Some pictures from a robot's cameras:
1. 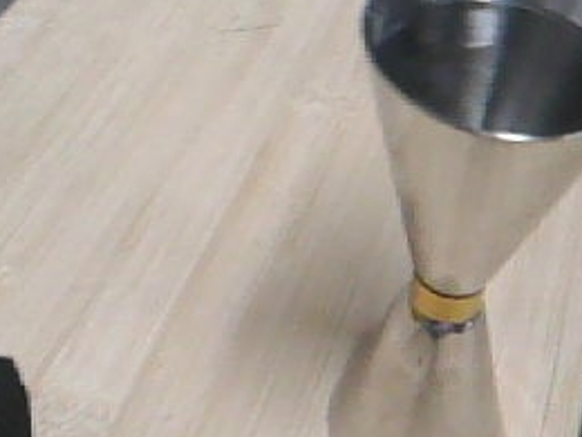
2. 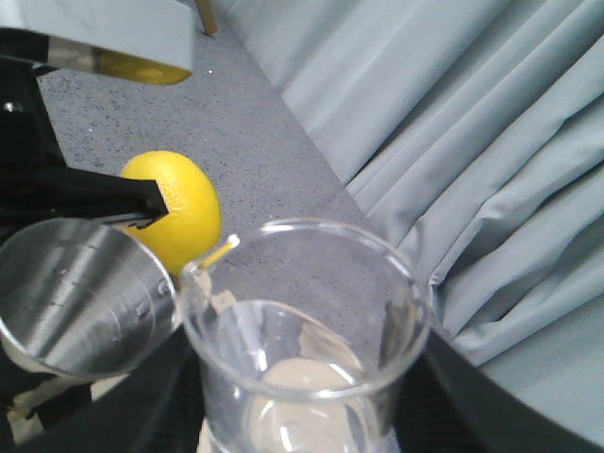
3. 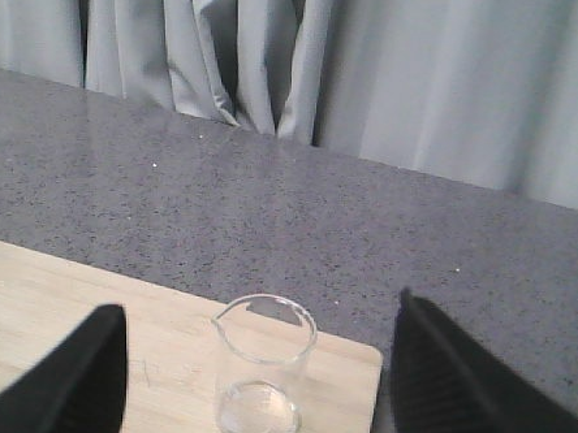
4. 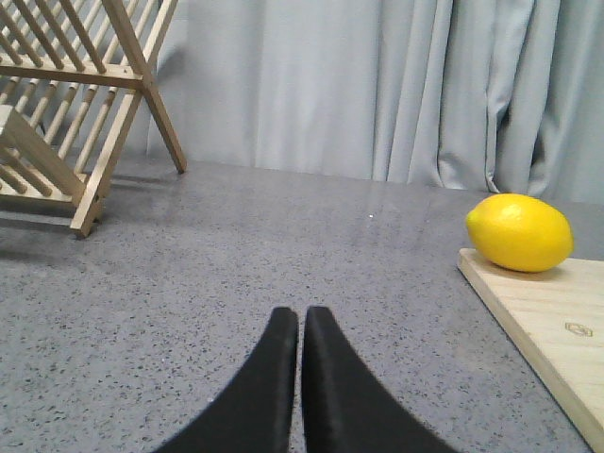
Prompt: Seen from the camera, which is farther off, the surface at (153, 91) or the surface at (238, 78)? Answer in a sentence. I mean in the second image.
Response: The surface at (238, 78) is the farther one.

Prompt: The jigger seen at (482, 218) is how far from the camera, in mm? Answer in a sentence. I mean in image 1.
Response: It's roughly 184 mm from the lens.

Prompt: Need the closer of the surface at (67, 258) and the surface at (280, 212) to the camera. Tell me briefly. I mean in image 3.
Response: The surface at (67, 258), it seems.

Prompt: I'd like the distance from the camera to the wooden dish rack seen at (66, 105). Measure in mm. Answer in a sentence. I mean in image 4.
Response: Its depth is about 510 mm.

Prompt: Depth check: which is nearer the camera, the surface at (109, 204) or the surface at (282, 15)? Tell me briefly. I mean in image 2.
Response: Going with the surface at (109, 204).

